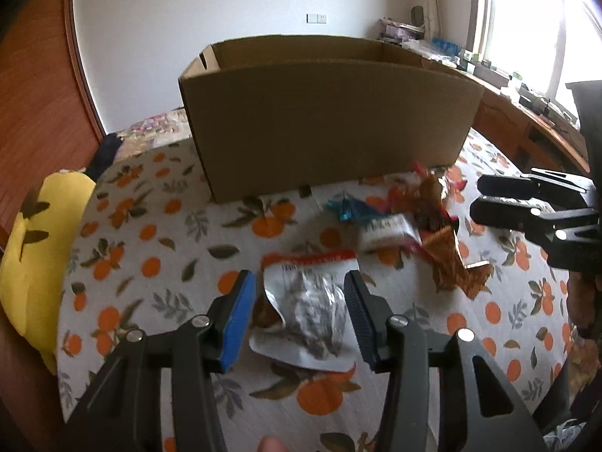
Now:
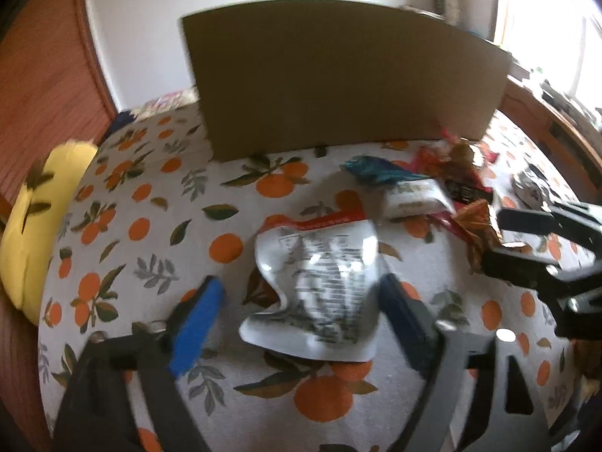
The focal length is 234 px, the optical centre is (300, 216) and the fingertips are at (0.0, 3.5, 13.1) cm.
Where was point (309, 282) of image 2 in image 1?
[304, 309]
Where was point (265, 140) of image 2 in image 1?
[257, 185]
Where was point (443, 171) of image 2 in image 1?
[412, 206]
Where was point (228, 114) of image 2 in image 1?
[225, 166]
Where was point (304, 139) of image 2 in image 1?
[290, 181]
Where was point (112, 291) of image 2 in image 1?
[132, 323]
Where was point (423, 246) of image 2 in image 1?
[394, 272]
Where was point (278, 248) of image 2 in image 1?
[282, 280]
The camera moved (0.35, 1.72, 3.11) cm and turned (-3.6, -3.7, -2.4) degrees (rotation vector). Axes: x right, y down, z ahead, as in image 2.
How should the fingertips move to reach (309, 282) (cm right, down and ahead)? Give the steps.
Same point in image 1: (304, 309)
Lens distortion: too large to triangulate
Estimated depth ~ 10.0 cm
Right of the camera = (x - centre x) * depth / focal length = (309 - 300) * 10.0 / 234 = 0.4 cm
Down from the camera = (y - centre y) * depth / focal length = (282 - 216) * 10.0 / 234 = 2.8 cm
From the fingertips = (right, down, depth) - fingertips = (0.4, 2.8, 10.0) - (0.0, 3.5, 13.1) = (0.4, -0.7, -3.1) cm
Would closing now pinch that exact spot? maybe
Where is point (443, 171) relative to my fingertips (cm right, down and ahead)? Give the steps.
Same point in image 1: (412, 206)
Lens distortion: too large to triangulate
Estimated depth ~ 14.9 cm
Right of the camera ~ 10.6 cm
Down from the camera ~ -3.4 cm
From the fingertips = (right, down, depth) - fingertips = (10.6, -3.4, 14.9) - (0.0, 3.5, 13.1) = (10.6, -6.9, 1.8) cm
Would closing now pinch that exact spot? no
